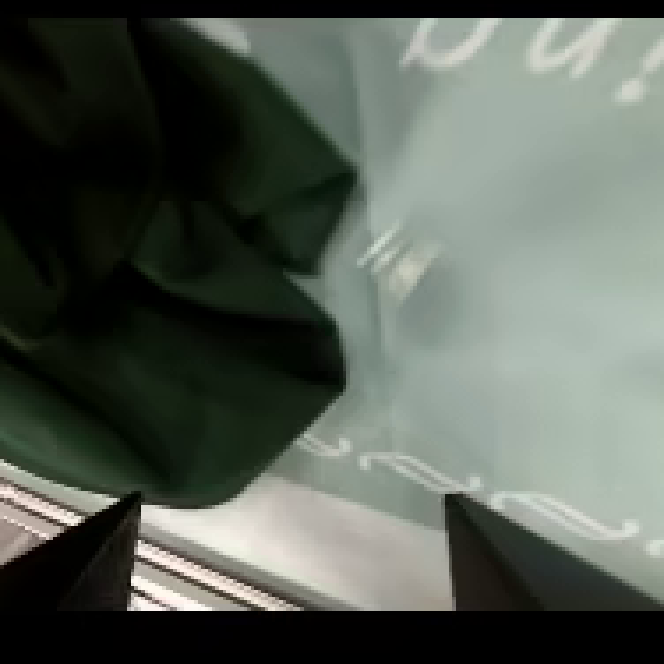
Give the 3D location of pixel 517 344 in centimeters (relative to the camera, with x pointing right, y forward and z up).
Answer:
(4.1, 18.0, -0.3)

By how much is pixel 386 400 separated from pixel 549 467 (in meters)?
0.043

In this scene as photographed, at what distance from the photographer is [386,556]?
24.6 cm

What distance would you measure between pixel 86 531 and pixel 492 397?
96 mm

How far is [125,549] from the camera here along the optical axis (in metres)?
0.177

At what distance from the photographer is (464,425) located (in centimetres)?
20.2

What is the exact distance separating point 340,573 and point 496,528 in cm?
10.5

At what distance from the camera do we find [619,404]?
0.578 feet

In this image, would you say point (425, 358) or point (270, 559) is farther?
point (270, 559)

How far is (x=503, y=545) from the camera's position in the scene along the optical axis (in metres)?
0.163

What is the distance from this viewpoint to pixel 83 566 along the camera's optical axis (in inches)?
5.84

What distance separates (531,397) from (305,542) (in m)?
0.109

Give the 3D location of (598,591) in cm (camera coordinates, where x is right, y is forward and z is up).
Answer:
(4.6, 14.0, -4.5)

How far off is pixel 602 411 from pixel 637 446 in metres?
0.011

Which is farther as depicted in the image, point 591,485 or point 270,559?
point 270,559

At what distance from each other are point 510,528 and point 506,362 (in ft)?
0.121

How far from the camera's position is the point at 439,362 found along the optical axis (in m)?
0.194

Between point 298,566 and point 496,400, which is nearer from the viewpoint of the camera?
point 496,400

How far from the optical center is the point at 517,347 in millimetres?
181

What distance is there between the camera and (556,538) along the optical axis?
208mm

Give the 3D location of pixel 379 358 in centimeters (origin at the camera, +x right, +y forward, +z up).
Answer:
(1.2, 20.3, -0.7)
